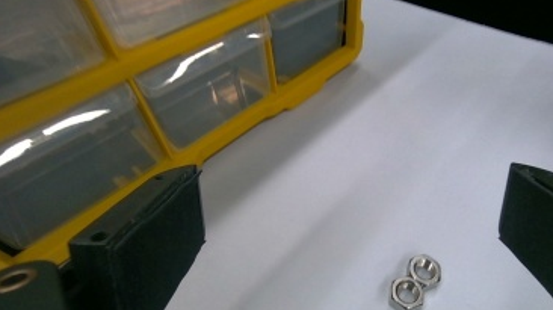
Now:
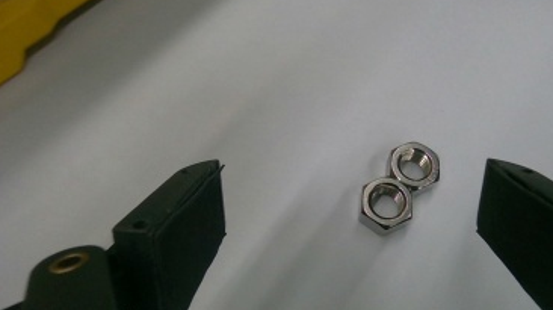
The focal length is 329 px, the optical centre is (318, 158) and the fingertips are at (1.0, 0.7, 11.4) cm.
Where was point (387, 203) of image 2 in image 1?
[408, 294]
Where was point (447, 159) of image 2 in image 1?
[447, 267]
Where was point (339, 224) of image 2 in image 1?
[375, 307]
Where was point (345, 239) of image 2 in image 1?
out of view
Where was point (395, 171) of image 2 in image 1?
[412, 273]
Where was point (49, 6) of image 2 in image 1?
[202, 154]
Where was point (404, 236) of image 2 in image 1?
out of view
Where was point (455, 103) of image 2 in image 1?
[452, 230]
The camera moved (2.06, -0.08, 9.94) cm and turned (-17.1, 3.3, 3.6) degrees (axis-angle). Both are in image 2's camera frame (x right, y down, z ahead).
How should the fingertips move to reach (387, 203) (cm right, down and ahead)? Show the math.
Same point in image 1: (408, 294)
Lens distortion: small
With the camera's turn undone = (408, 294) rotated by (17.1, -3.3, -3.6) degrees = (387, 183)
Disparity in y = 183 - 203 = -20 px
Pixels from centre = 183 - 158 = 25 px
Depth = (focal length × move down - pixels from centre × move ahead) / disparity = (329 × (-0.08) - 25 × 9.94) / (-20) = (-26.32 - 248.5) / (-20) = -274.82 / (-20) = 13.7 cm
Right of the camera = (x - centre x) × depth / focal length = (387 - 318) × 13.7 / 329 = 2.9 cm
Down from the camera = (y - centre y) × depth / focal length = (203 - 158) × 13.7 / 329 = 1.9 cm
Offset = (right, down, depth) - fingertips = (2.9, 1.9, 13.7) - (1.0, 0.7, 11.4) = (1.9, 1.2, 2.3) cm
If I closed now, would that point be between the fingertips? no
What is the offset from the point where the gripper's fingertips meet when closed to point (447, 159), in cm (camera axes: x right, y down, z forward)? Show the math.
Same point in image 1: (447, 267)
Lens distortion: small
With the camera's turn undone = (447, 267) rotated by (17.1, -3.3, -3.6) degrees = (423, 157)
Disparity in x = 423 - 447 = -24 px
Pixels from centre = 423 - 318 = 105 px
Depth = (focal length × move right - pixels from centre × move ahead) / disparity = (329 × 2.06 - 105 × 9.94) / (-24) = (677.74 - 1043.7) / (-24) = -365.96 / (-24) = 15.2 cm
Right of the camera = (x - centre x) × depth / focal length = (447 - 318) × 15.2 / 329 = 6.0 cm
Down from the camera = (y - centre y) × depth / focal length = (159 - 158) × 15.2 / 329 = 0.0 cm
Offset = (right, down, depth) - fingertips = (6.0, 0.0, 15.2) - (1.0, 0.7, 11.4) = (5.0, -0.7, 3.8) cm
If I closed now, would that point be between the fingertips? no
